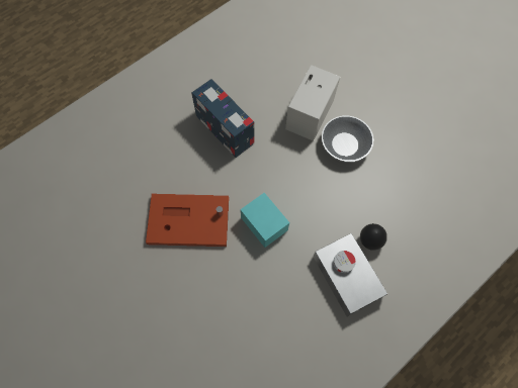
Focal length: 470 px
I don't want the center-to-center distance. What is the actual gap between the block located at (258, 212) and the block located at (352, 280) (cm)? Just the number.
5
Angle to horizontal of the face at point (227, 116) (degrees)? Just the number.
0
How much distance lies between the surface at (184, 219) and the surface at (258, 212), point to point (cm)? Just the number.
11
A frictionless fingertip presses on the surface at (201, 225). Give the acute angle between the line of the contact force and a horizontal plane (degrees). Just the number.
90
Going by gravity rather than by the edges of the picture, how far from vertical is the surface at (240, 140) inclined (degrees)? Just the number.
0
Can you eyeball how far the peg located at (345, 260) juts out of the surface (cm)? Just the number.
1
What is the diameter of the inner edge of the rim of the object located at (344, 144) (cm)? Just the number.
8
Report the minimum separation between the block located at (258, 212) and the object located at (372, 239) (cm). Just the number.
11
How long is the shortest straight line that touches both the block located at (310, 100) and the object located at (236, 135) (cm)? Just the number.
6
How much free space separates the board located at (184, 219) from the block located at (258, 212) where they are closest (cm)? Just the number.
2
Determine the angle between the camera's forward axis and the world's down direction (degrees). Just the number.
22
